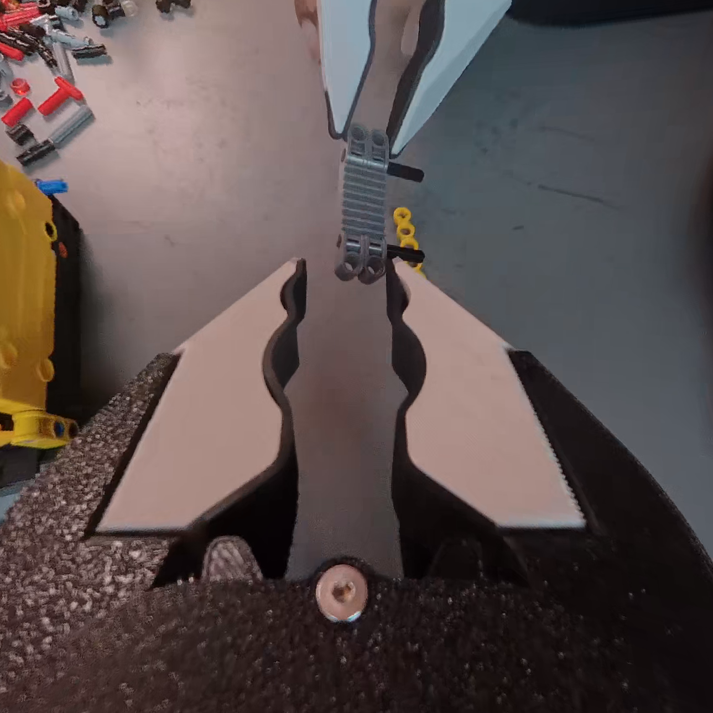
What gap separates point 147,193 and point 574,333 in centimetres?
19.5

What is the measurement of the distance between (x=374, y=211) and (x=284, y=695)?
13.4cm

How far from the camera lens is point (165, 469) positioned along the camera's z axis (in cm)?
7.3

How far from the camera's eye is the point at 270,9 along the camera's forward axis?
227 millimetres

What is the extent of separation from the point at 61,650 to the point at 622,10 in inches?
13.57

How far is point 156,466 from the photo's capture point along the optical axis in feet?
0.240

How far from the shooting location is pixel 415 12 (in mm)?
186

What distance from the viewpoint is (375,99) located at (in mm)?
214

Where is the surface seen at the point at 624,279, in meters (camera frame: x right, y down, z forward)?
(0.118, -0.036, 0.195)

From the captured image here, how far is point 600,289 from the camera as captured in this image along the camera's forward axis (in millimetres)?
193

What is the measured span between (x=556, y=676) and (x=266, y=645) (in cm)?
3.0

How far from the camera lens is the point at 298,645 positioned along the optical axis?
5.1 cm

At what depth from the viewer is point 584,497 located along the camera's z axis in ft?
0.230

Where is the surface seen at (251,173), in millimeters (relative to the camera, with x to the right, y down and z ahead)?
(-49, -87, 198)

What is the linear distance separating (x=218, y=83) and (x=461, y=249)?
149 millimetres

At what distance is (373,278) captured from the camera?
0.149 m

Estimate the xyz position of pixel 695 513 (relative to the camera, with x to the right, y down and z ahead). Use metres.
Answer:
(0.123, 0.055, 0.170)
